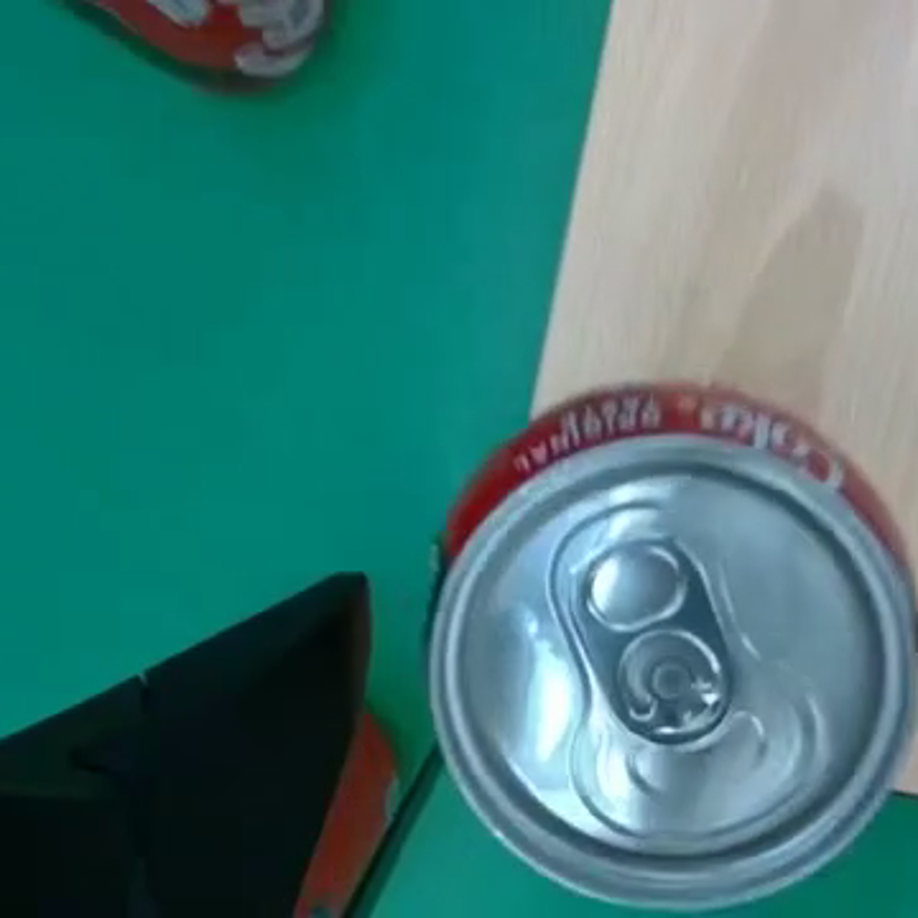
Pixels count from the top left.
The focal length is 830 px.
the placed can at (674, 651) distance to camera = 4 inches
